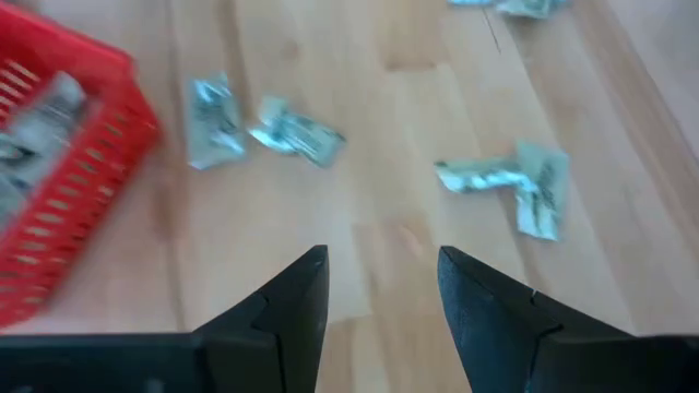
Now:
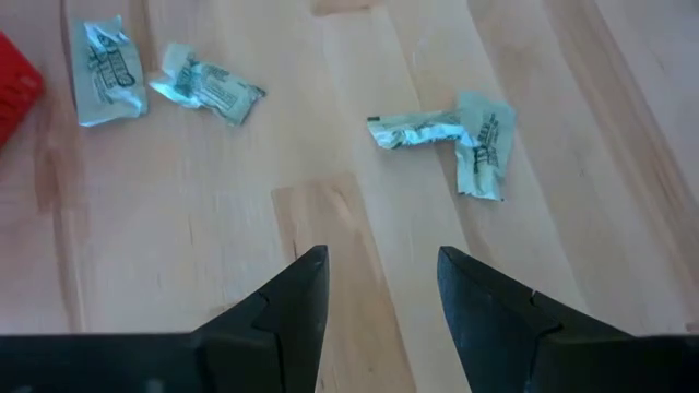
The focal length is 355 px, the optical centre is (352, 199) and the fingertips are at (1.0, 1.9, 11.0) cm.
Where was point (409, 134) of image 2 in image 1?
[475, 180]
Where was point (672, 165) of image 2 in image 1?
out of view
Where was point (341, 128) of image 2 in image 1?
[411, 171]
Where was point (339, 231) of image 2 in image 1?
[409, 262]
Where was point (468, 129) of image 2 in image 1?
[528, 176]
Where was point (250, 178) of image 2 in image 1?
[333, 214]
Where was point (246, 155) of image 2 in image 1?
[329, 194]
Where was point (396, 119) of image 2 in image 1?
[462, 166]
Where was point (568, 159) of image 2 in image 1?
[620, 203]
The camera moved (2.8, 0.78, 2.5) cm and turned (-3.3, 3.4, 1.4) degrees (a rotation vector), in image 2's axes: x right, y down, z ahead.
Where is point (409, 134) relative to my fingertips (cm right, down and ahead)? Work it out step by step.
Same point in image 1: (475, 180)
Lens distortion: small
Without the rotation = (475, 180) rotated by (3.3, -3.4, -1.4) degrees = (452, 157)
Shift in x = 452 - 409 = 43 px
Pixels from centre = 452 - 352 = 100 px
Depth = (focal length * move right - pixels from centre * move ahead) / shift = (355 * 2.8 - 100 * 2.5) / 43 = (994 - 250) / 43 = 744 / 43 = 17.3 cm
Right of the camera = (x - centre x) * depth / focal length = (409 - 352) * 17.3 / 355 = 2.8 cm
Down from the camera = (y - centre y) * depth / focal length = (134 - 199) * 17.3 / 355 = -3.2 cm
Offset = (right, down, depth) - fingertips = (2.8, -3.2, 17.3) - (1.0, 1.9, 11.0) = (1.8, -5.1, 6.3) cm
Is that point where the fingertips would close? no
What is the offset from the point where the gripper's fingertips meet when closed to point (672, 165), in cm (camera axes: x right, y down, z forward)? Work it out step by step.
Same point in image 1: out of view, so can't triangulate
Depth: about 18.7 cm
Right of the camera: about 17.1 cm
Down from the camera: about -1.8 cm
Offset = (right, down, depth) - fingertips = (17.1, -1.8, 18.7) - (1.0, 1.9, 11.0) = (16.1, -3.7, 7.7) cm
Is that point where the fingertips would close? no
